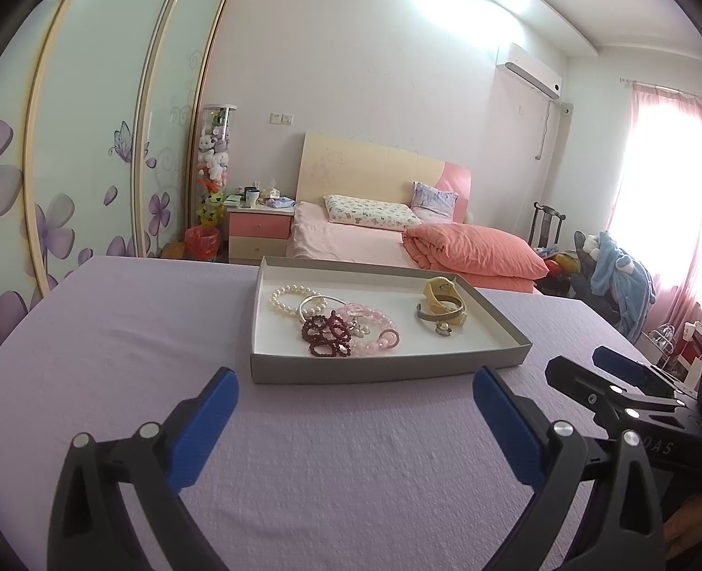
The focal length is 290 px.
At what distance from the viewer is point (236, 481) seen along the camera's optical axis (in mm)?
147

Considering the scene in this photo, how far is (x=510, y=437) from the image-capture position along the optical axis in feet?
0.238

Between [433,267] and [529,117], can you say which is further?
[529,117]

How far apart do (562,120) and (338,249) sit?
3054 millimetres

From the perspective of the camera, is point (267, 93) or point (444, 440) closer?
point (444, 440)

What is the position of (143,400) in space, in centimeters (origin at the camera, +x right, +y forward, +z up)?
(-17.6, 17.9, -9.6)

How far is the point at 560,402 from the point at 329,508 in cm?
29.8

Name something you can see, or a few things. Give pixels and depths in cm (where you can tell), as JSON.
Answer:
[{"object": "lavender-covered tabletop", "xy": [126, 341], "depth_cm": 22.9}, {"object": "shallow grey tray", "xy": [386, 374], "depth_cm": 25.8}, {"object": "thin silver bangle", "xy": [316, 304]}]

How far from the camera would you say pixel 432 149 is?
2.195 meters

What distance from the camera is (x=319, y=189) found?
6.902 ft

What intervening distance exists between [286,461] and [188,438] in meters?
0.135

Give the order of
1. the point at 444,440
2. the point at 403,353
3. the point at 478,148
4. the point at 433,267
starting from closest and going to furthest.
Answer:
the point at 444,440 → the point at 403,353 → the point at 433,267 → the point at 478,148

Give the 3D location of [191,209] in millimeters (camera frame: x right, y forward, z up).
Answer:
(-1267, 1953, 606)

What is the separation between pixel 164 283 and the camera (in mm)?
341

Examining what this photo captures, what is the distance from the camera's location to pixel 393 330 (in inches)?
12.58

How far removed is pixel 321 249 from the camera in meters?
1.409

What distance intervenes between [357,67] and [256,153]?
105.7 cm

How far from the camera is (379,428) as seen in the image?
8.46 inches
